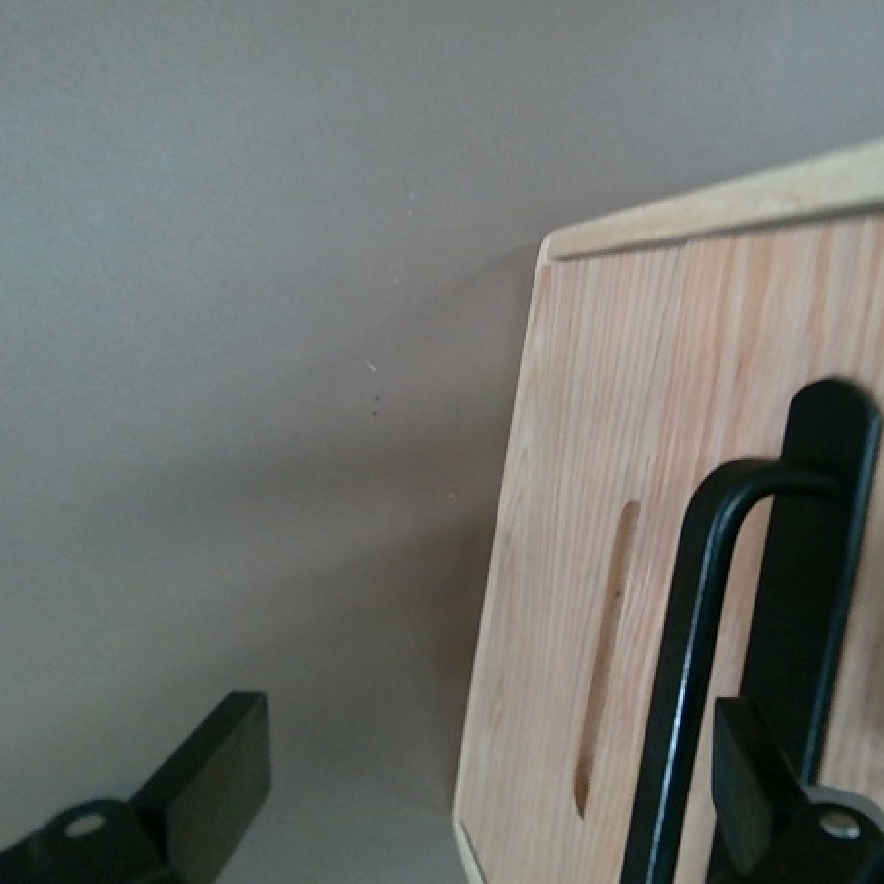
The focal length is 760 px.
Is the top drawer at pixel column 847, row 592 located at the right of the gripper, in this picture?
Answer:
yes
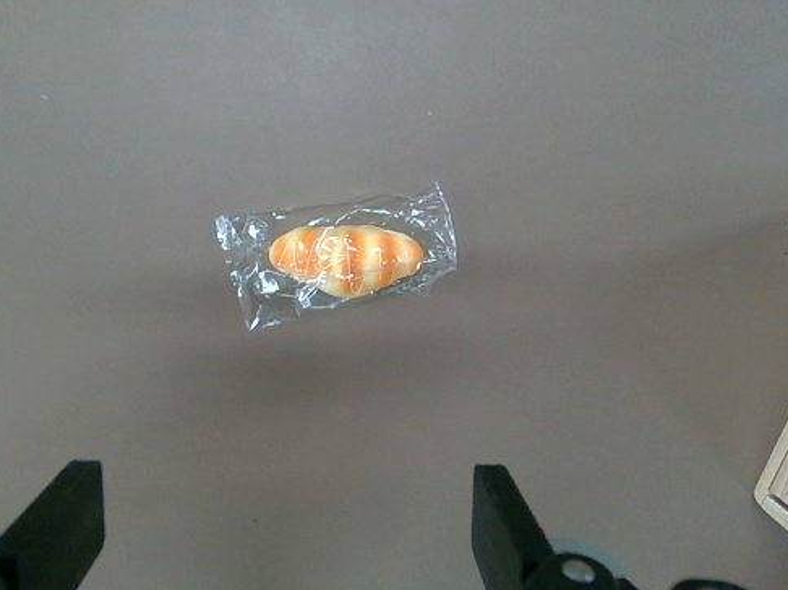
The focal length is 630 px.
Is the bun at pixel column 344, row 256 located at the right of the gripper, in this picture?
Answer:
yes
